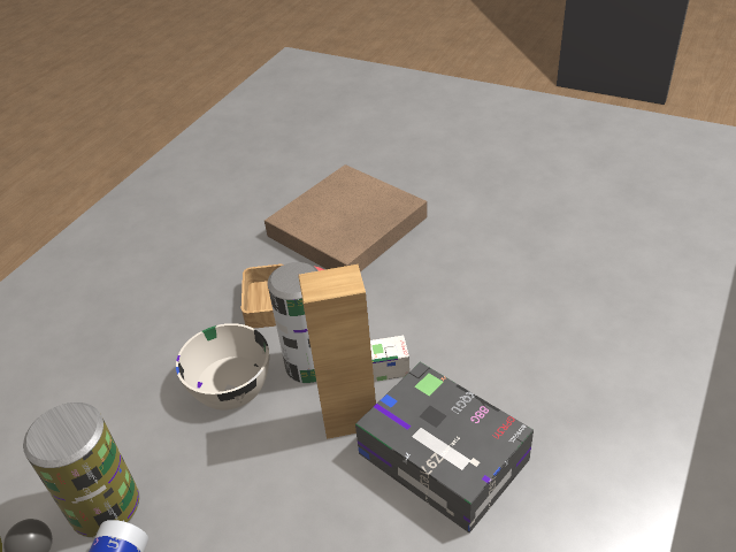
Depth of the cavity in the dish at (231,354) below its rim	1.5 in
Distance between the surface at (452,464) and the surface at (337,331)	6.1 in
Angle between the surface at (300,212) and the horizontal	0°
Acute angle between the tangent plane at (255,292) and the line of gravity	90°
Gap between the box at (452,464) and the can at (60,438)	8.3 in
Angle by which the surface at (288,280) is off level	0°
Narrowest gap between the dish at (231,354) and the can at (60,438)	3.7 in
